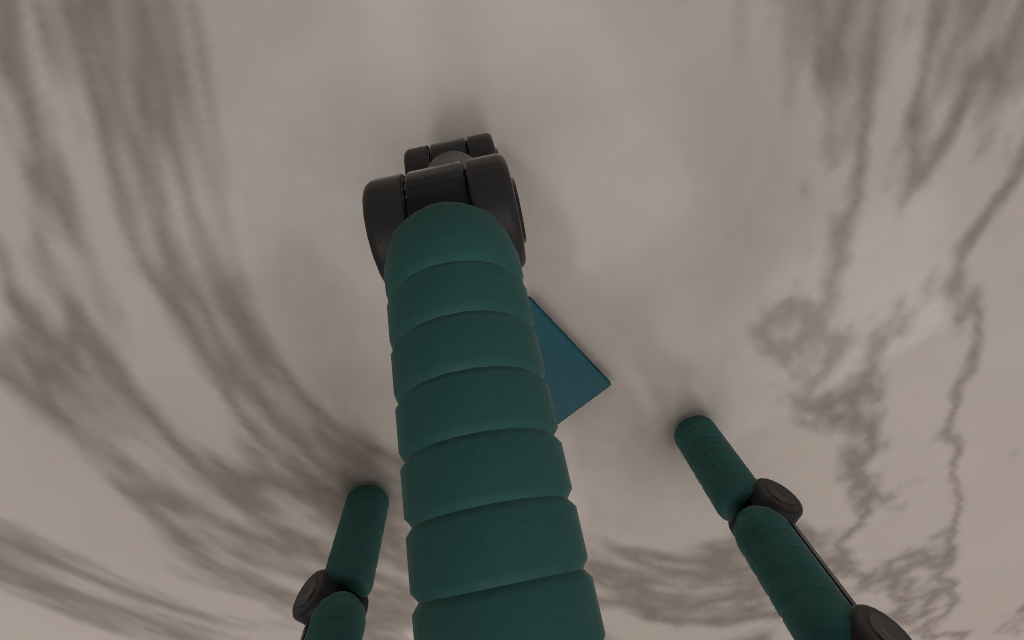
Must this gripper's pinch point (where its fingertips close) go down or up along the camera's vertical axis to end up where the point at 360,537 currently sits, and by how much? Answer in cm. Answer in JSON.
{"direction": "down", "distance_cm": 4.9}

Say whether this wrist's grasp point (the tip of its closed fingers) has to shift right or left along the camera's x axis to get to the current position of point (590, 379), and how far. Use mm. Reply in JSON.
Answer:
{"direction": "right", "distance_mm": 27}

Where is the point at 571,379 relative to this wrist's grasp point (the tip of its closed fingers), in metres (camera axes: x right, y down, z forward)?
(0.020, -0.002, -0.003)

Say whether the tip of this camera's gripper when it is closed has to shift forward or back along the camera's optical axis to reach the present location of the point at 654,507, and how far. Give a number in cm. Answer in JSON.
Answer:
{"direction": "forward", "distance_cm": 3.1}

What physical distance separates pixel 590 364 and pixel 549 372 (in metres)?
0.014

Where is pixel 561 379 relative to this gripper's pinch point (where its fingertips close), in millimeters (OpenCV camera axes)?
(17, -2, -3)

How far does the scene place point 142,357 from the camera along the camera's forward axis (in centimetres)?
15.8

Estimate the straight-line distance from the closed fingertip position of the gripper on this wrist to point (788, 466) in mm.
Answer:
120

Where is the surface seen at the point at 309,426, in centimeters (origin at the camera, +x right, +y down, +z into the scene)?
(-7.0, 3.7, 17.5)

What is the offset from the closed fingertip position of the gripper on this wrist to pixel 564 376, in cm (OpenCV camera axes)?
(1.8, -0.3, -0.3)

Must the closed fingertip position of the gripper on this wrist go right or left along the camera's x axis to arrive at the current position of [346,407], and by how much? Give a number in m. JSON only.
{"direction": "left", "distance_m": 0.057}

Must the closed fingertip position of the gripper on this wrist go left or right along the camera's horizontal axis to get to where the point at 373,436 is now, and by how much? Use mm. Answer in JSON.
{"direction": "left", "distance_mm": 49}

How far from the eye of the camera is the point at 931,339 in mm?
181

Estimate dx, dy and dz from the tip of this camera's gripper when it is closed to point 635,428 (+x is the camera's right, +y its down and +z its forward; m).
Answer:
(0.046, 0.018, 0.013)

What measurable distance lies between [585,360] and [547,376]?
14mm

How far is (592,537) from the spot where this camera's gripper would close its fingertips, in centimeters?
8.4

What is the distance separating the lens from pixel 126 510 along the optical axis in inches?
7.24

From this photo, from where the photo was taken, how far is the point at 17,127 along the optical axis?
0.128m

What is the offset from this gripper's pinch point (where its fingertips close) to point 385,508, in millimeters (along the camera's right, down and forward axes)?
(-46, 46, 9)

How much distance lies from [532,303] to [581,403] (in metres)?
0.043
